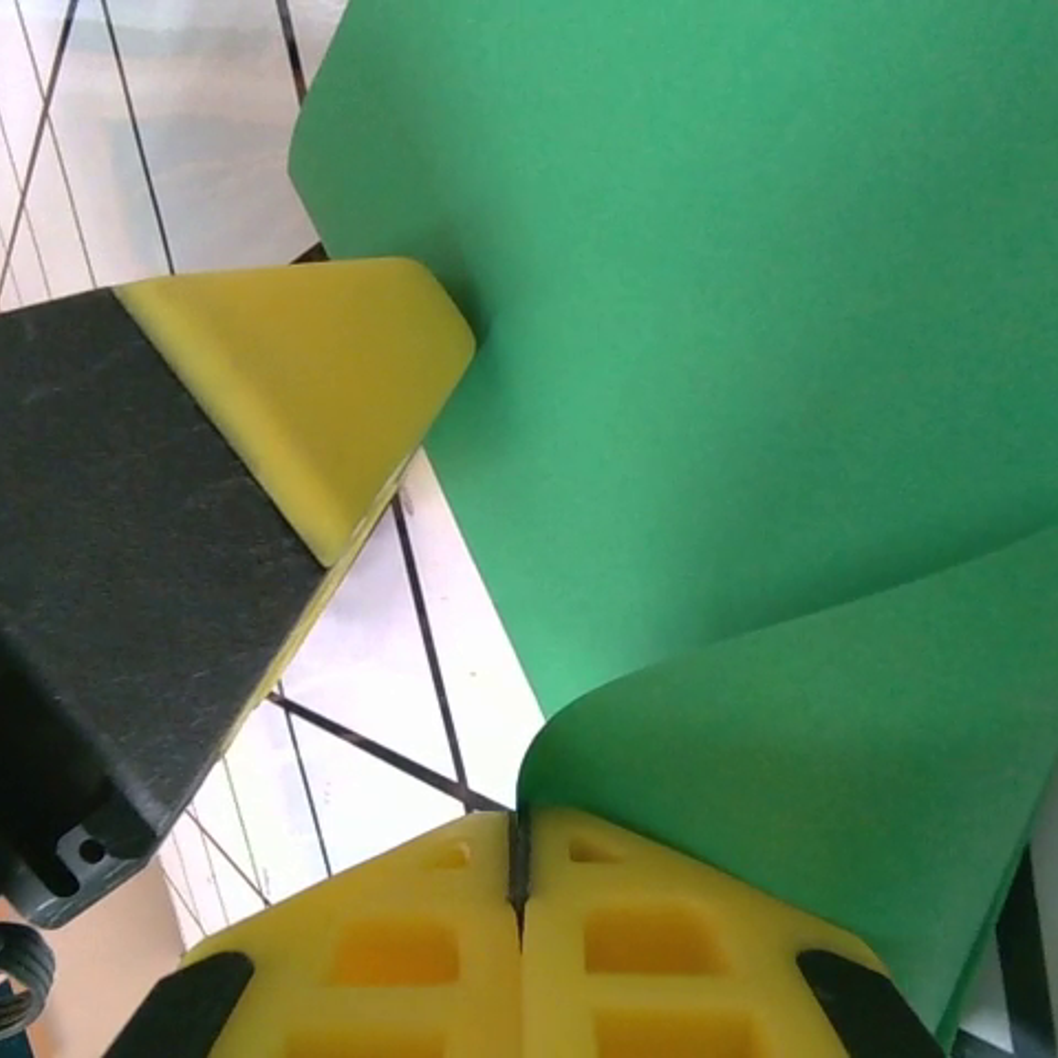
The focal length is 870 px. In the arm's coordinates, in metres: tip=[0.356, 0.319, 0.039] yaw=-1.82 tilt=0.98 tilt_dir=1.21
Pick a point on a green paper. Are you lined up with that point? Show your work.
Green paper: pixel (827, 285)
Where the gripper would land if lowered vertically: (688, 777)
Offset right in the picture: about 0.014 m
Offset up in the picture: about 0.059 m
Picture right, in the arm's axes = (cos(yaw), sin(yaw)) = (cos(-1.82), sin(-1.82)) = (-0.247, -0.969)
Picture up, in the arm's axes = (-sin(yaw), cos(yaw)) = (0.969, -0.247)
Move = offset right * picture right + offset up * picture up = 0.014 * (-0.247, -0.969) + 0.059 * (0.969, -0.247) = (0.054, -0.028) m
Goal = tip + move = (0.356, 0.319) + (0.054, -0.028) = (0.410, 0.291) m
Length of the move = sqrt(0.054^2 + (-0.028)^2) = 0.061 m
Lined up (within 0.02 m)? 0.061 >= 0.02, so no
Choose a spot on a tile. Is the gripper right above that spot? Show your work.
Tile: pixel (358, 671)
Where the gripper would land if lowered vertically: (688, 777)
Offset right in the picture: about -0.096 m
Offset up in the picture: about -0.029 m, ignoring height (the point only appears above the landing spot because of the viewpoint)
Picture right, in the arm's axes = (cos(yaw), sin(yaw)) = (cos(-1.82), sin(-1.82)) = (-0.247, -0.969)
Picture up, in the arm's axes = (-sin(yaw), cos(yaw)) = (0.969, -0.247)
Move = offset right * picture right + offset up * picture up = -0.096 * (-0.247, -0.969) + (-0.029) * (0.969, -0.247) = (-0.004, 0.100) m
Goal = tip + move = (0.356, 0.319) + (-0.004, 0.100) = (0.352, 0.419) m
Length of the move = sqrt((-0.004)^2 + 0.100^2) = 0.100 m
Lined up (within 0.02 m)? 0.100 >= 0.02, so no
